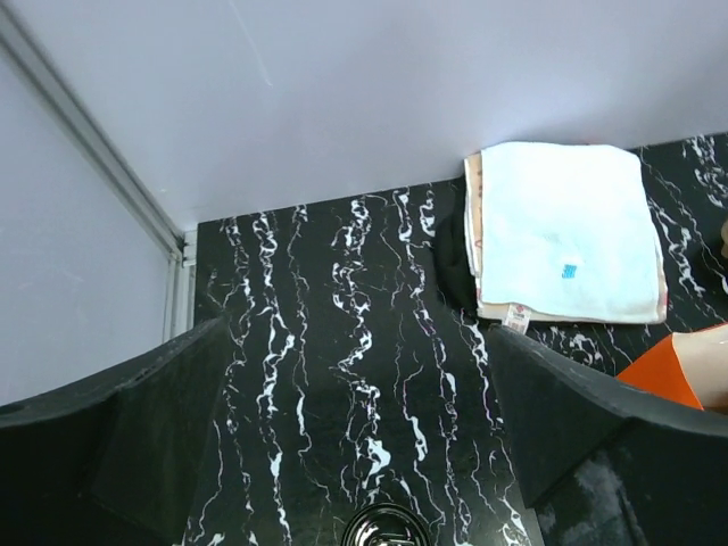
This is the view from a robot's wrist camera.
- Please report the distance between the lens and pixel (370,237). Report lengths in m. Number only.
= 0.701
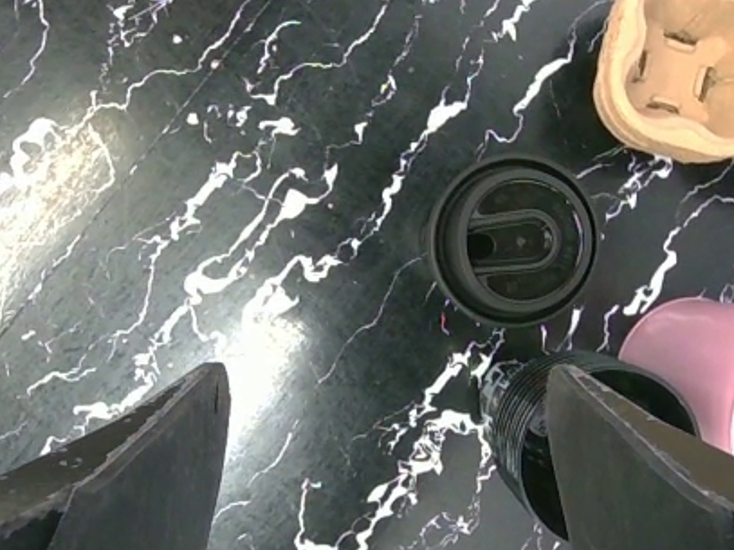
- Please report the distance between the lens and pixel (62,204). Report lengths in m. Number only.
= 0.436
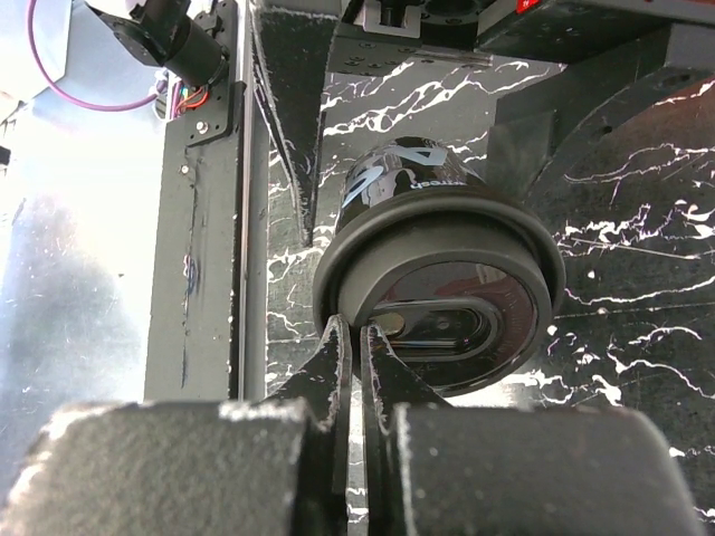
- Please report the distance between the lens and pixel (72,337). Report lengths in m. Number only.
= 0.557
